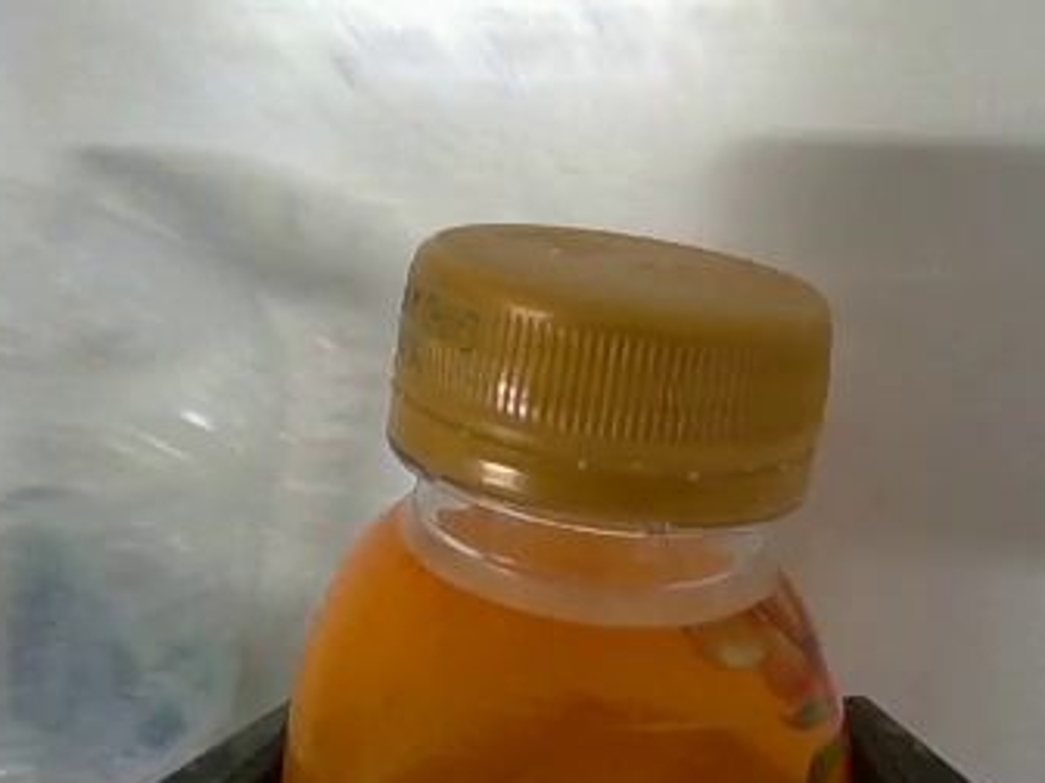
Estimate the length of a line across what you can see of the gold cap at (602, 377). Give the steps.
Physical size ≈ 3.7 cm
Endpoints: (400, 352), (822, 405)
Apparent size = √((822 − 400)² + (405 − 352)²) = 425 px
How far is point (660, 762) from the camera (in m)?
0.101
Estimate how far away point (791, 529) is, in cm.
17.6
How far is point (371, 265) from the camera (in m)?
0.179
